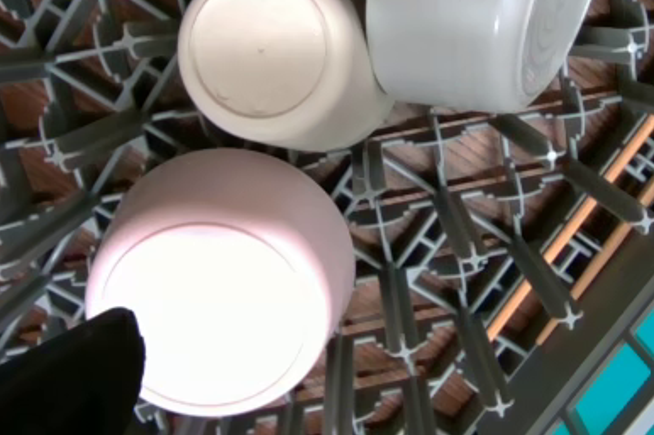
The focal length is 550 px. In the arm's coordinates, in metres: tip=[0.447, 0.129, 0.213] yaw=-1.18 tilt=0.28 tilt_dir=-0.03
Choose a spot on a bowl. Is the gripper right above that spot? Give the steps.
Bowl: pixel (219, 281)
Going straight down, the gripper lands at: (364, 135)
Gap right in the picture: about -0.058 m
Gap up in the picture: about -0.044 m
Picture right, in the arm's axes = (cos(yaw), sin(yaw)) = (cos(-1.18), sin(-1.18)) = (0.381, -0.925)
Picture up, in the arm's axes = (-sin(yaw), cos(yaw)) = (0.925, 0.381)
Move = gap right * picture right + gap up * picture up = -0.058 * (0.381, -0.925) + (-0.044) * (0.925, 0.381) = (-0.063, 0.037) m
Target = tip + move = (0.447, 0.129) + (-0.063, 0.037) = (0.384, 0.166) m
Distance to move = sqrt((-0.063)^2 + 0.037^2) = 0.073 m
Lined up (within 0.02 m)? 0.073 >= 0.02, so no
